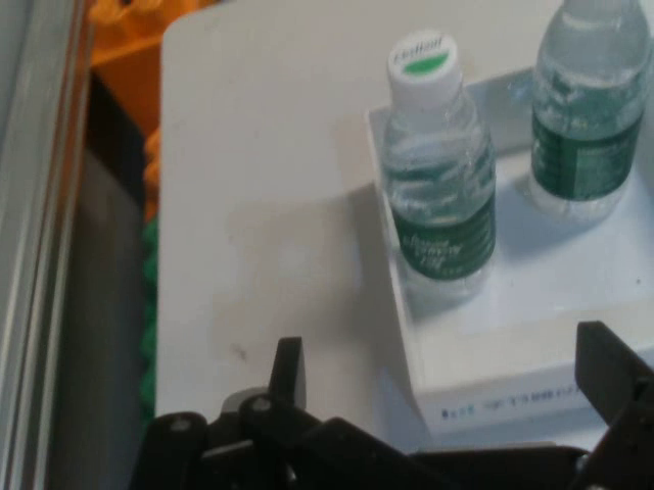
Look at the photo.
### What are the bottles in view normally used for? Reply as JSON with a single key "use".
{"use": "holding drinking water"}

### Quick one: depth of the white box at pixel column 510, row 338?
39.0 cm

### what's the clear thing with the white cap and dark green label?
a plastic water bottle

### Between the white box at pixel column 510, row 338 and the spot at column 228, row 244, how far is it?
22.1 cm

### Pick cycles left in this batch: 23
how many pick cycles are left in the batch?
There are 23 pick cycles left in the batch.

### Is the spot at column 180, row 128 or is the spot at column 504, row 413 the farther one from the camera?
the spot at column 180, row 128

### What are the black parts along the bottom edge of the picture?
They're the fingers of the gripper the camera is mounted on.

